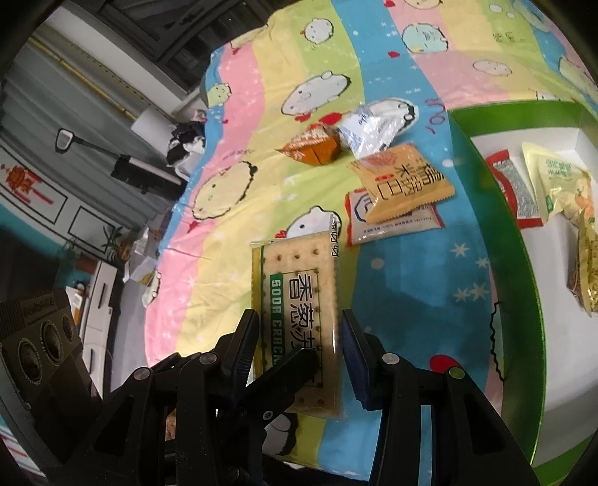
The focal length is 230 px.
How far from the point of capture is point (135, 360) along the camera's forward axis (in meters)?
1.144

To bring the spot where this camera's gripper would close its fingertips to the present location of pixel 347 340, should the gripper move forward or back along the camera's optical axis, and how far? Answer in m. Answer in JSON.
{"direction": "back", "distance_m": 0.030}

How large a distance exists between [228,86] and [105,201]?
6.247 feet

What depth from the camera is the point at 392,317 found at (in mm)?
163

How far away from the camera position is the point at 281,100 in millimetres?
446

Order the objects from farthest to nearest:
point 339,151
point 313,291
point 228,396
point 339,151 → point 313,291 → point 228,396

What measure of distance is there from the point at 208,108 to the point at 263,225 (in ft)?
1.601

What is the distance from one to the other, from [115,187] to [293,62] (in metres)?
1.823

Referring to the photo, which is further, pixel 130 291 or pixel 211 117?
pixel 130 291

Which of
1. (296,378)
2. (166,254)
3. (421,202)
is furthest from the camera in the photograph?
(166,254)

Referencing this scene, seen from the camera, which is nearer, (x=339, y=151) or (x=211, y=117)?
(x=339, y=151)

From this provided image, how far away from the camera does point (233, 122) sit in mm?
503

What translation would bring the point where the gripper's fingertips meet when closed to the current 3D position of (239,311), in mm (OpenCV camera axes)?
(-64, 24, 110)

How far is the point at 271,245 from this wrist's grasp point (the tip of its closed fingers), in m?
0.045

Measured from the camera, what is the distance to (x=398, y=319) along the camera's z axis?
6.29 inches

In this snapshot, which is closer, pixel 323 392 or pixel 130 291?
pixel 323 392

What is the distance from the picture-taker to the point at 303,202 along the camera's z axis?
10.69 inches

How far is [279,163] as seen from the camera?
0.335 metres

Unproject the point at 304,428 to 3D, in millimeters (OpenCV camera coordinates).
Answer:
(6, 146, 154)

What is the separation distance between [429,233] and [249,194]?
0.861 feet

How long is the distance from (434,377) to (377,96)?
386mm

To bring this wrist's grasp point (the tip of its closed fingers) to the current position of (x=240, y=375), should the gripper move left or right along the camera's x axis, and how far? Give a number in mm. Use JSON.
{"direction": "left", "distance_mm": 23}

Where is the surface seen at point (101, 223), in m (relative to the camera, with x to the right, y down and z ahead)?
(-1.921, -0.317, 1.634)

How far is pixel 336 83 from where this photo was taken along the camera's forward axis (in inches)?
14.70

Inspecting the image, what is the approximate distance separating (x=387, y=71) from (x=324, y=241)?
425 mm

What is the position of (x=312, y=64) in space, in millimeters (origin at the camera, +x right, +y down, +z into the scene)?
(36, -445, 400)

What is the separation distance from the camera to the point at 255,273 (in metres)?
0.131
